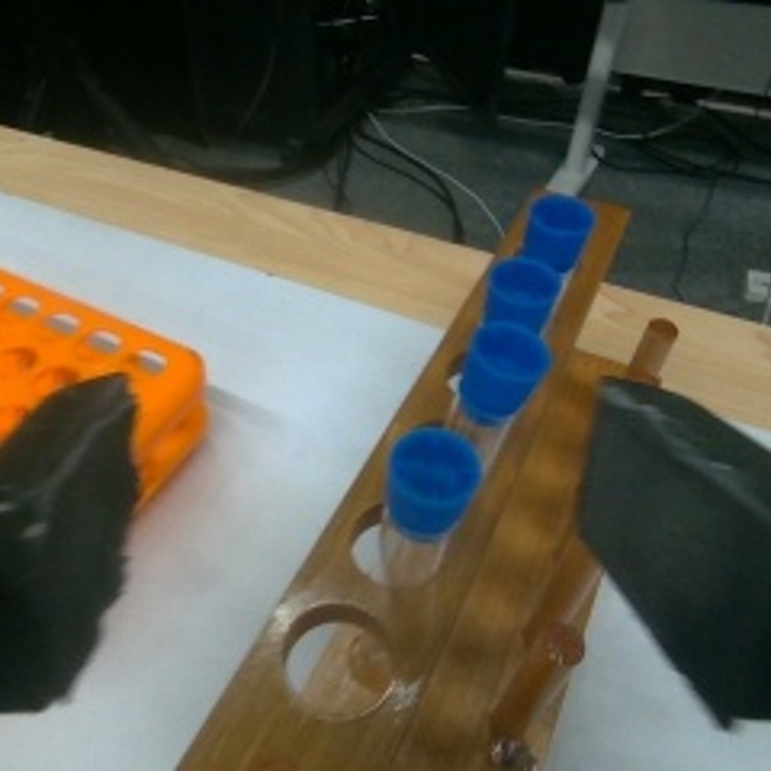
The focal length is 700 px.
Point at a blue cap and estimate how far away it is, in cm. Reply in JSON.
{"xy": [432, 457], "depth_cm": 12.7}
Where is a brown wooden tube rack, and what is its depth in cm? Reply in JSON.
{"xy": [332, 721], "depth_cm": 13.3}
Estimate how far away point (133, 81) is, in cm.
150.2
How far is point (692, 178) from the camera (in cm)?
158.3
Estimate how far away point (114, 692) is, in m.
0.223
